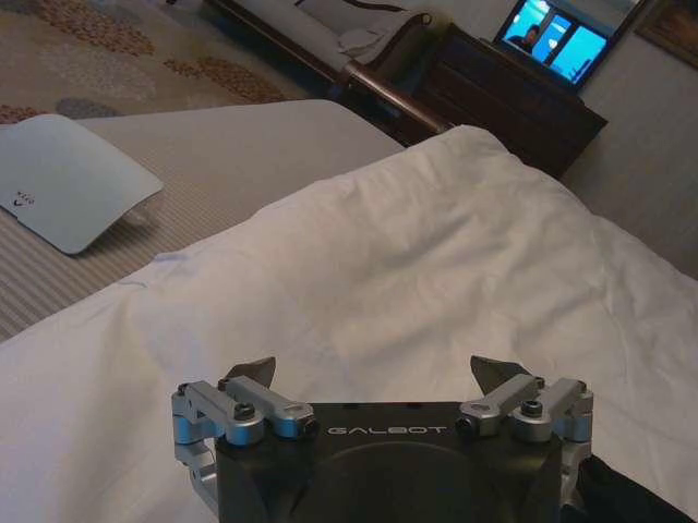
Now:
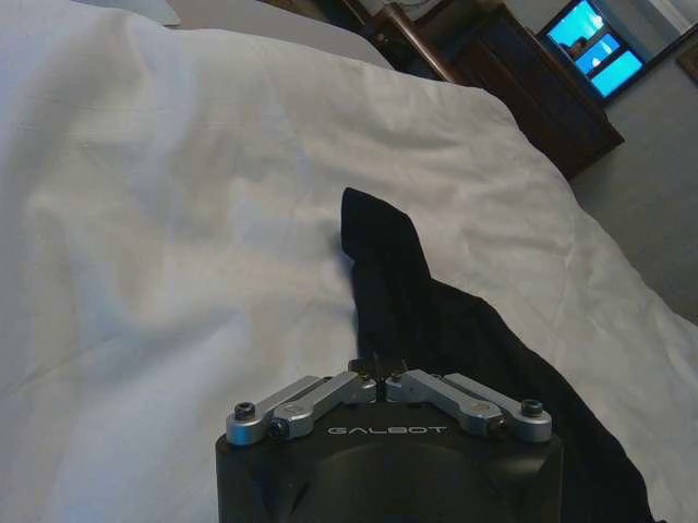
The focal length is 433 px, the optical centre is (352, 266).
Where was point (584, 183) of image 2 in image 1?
[574, 173]
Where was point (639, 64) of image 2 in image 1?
[601, 40]
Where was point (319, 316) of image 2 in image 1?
out of view
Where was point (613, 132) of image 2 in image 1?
[594, 116]
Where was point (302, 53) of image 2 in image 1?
[302, 222]
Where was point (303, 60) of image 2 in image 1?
[306, 232]
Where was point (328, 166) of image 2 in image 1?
[364, 350]
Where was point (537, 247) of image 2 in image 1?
[579, 307]
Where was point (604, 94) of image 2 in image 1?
[571, 78]
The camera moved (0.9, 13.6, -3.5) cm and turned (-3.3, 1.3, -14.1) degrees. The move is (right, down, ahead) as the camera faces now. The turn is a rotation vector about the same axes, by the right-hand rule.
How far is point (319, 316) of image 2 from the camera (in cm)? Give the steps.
Same point in image 1: out of view, so can't triangulate
Depth ≈ 28.4 cm
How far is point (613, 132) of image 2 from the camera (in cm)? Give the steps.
Same point in image 1: (594, 116)
Lens distortion: small
With the camera's turn undone = (594, 116) rotated by (3.3, -1.3, 14.1) degrees = (618, 153)
Parallax in y = 153 - 132 = 21 px
Pixels from centre = 153 - 266 = -113 px
Depth = (focal length × move down - pixels from centre × move ahead) / parallax = (433 × 13.6 - (-113) × (-3.5)) / 21 = (5888.8 - 395.5) / 21 = 5493.3 / 21 = 261.6 cm
